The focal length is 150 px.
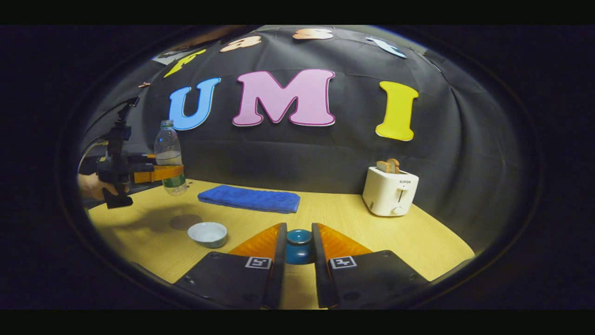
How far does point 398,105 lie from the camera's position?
0.460 meters

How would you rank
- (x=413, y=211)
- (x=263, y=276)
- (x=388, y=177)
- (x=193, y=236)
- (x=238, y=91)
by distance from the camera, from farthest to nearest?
(x=238, y=91)
(x=413, y=211)
(x=388, y=177)
(x=193, y=236)
(x=263, y=276)

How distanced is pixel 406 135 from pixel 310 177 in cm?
46.7

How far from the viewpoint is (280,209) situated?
1.476 ft

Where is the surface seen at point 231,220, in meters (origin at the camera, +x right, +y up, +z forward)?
(-0.192, -0.162, 0.375)

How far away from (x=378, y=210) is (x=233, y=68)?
900mm

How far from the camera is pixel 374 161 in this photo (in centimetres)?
54.7

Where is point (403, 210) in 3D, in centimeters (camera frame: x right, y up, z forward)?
(32.9, -14.0, 36.8)

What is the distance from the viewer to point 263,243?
10.0cm

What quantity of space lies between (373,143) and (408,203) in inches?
11.57

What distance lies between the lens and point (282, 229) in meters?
0.127

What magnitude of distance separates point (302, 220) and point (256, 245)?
1.081 ft

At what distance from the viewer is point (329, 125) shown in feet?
1.734

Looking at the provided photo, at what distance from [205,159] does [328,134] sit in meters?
0.591

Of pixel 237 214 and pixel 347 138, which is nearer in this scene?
pixel 237 214

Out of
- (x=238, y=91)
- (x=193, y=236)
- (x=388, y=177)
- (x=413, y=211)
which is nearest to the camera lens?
(x=193, y=236)

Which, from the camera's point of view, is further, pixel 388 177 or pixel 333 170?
pixel 333 170

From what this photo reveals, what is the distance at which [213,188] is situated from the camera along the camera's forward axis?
0.567 meters

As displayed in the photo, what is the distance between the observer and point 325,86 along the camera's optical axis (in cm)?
49.1

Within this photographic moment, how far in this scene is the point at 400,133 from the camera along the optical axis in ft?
1.612

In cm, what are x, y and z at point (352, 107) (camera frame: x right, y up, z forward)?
(20.8, 28.1, 50.1)

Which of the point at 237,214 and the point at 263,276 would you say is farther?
the point at 237,214

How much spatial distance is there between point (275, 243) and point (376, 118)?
59.4 centimetres
